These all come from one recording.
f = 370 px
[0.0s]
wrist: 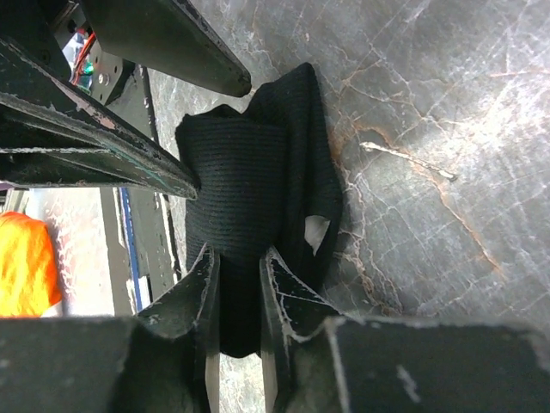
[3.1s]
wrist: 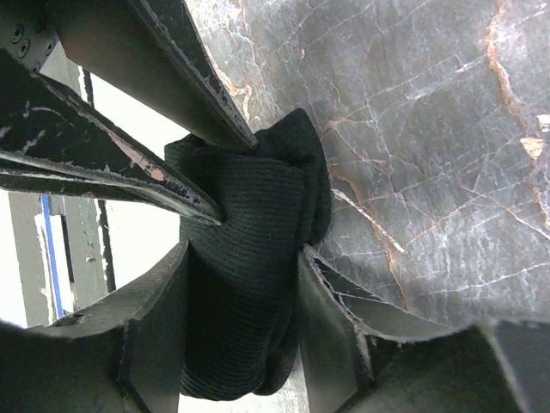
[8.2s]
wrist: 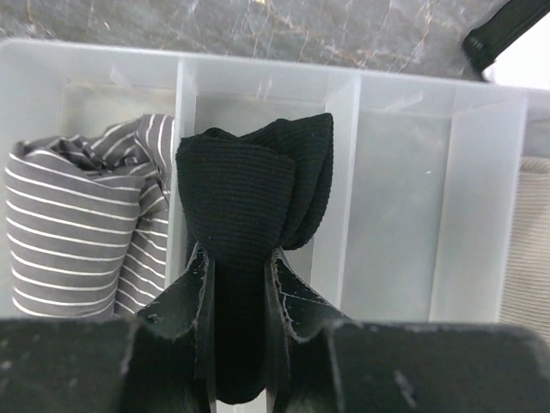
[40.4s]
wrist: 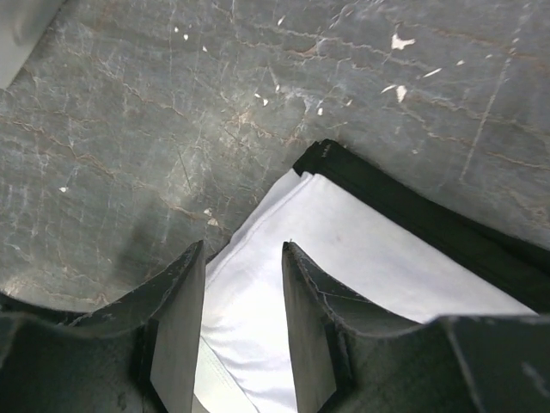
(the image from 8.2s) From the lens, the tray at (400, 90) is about 0.177 m away.
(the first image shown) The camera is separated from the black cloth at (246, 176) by 0.130 m.
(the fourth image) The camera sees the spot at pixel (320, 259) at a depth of 0.221 m.
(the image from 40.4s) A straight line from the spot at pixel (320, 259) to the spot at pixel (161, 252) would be 0.104 m long.
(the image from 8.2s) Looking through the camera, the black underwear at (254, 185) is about 0.123 m away.
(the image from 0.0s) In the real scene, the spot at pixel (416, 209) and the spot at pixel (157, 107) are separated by 0.201 m, point to point.
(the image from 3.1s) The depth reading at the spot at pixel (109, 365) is 0.057 m.
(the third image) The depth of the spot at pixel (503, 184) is 0.169 m.
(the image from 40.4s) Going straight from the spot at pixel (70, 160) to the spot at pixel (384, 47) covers 0.206 m.
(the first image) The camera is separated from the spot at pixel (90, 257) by 0.366 m.
